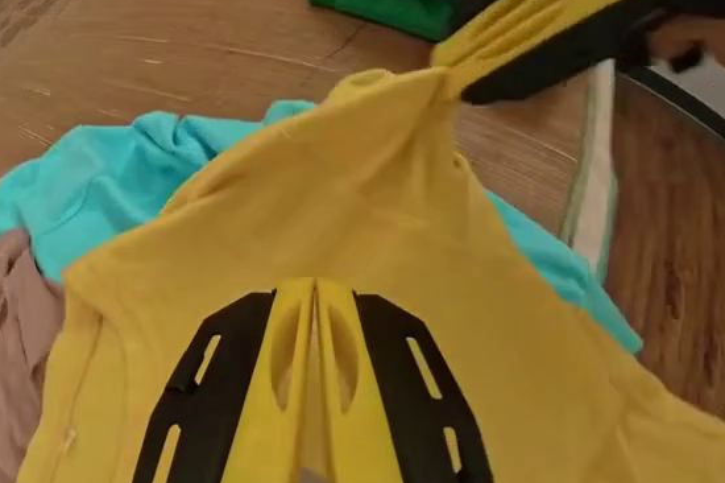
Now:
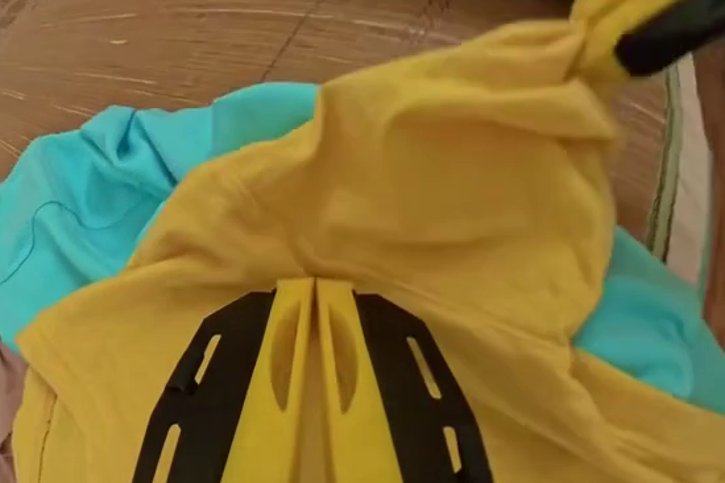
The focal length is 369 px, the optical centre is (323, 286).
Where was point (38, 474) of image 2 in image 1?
[76, 380]
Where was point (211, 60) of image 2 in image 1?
[239, 89]
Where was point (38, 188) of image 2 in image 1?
[90, 161]
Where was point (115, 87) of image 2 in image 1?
[151, 98]
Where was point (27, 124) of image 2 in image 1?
[54, 117]
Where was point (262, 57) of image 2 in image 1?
[282, 93]
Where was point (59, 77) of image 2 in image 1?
[90, 82]
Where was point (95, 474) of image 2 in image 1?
[140, 371]
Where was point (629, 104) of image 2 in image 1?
[549, 147]
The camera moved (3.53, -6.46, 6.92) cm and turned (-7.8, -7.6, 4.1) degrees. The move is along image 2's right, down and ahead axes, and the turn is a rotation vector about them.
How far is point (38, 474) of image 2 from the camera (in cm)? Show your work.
Match in image 1: (76, 380)
Lens distortion: too large to triangulate
Depth ≈ 15.4 cm
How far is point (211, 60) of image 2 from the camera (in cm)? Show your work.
Match in image 1: (239, 89)
Lens distortion: too large to triangulate
Depth ≈ 28.1 cm
